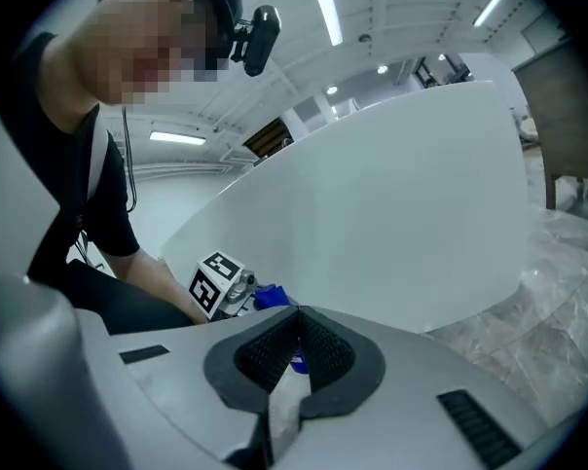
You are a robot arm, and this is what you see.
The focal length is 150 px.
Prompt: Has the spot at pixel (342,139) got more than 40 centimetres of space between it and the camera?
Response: No

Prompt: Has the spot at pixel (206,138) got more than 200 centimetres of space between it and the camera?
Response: Yes

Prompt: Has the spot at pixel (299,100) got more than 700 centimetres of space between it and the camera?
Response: No

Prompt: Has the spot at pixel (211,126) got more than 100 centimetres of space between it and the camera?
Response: Yes

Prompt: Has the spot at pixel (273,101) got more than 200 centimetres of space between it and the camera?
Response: Yes

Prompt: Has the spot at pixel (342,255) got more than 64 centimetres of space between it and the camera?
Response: No

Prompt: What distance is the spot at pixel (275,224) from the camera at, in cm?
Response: ~36 centimetres

